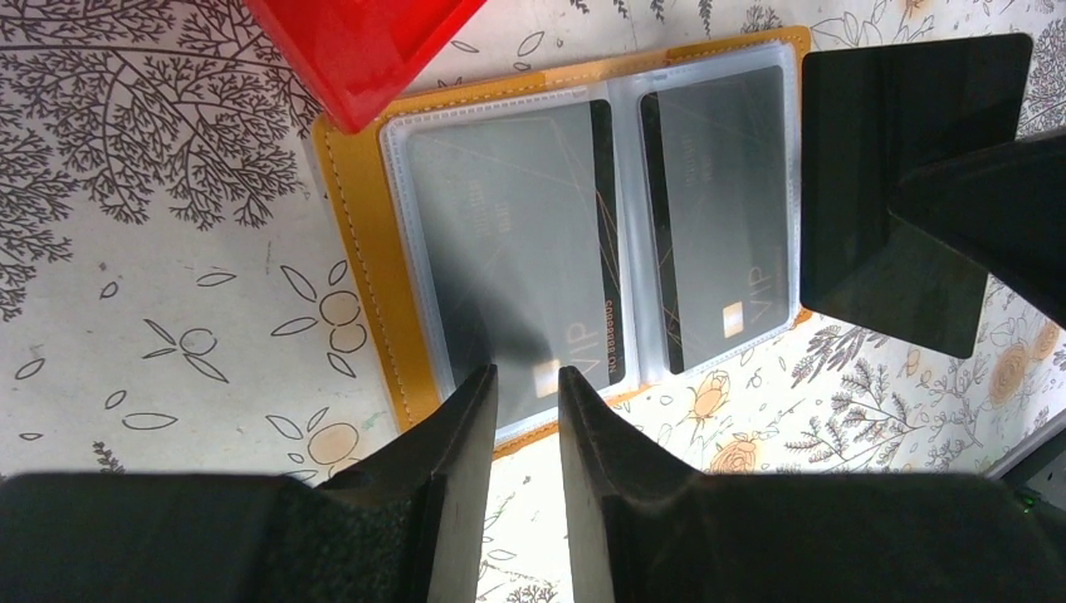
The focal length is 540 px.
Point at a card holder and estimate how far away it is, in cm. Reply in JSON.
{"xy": [516, 200], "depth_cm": 13.5}
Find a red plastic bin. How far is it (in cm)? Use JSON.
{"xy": [357, 44], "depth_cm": 8.3}
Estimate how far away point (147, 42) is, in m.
0.104
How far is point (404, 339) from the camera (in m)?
0.137
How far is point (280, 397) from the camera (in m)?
0.132
